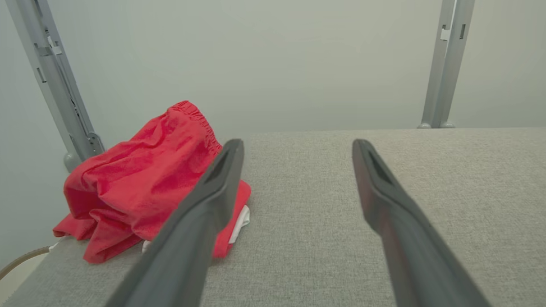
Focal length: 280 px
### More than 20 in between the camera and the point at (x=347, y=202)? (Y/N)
N

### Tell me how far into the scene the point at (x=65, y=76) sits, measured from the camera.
28.0 in

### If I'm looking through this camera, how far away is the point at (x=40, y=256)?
22.3 in

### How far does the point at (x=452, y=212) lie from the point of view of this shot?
10.6 in

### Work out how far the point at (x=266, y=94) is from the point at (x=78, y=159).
20.4 in

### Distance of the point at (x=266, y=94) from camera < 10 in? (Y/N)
N

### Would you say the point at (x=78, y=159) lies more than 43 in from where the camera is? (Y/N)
N

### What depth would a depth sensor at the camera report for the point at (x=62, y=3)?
25.3 in

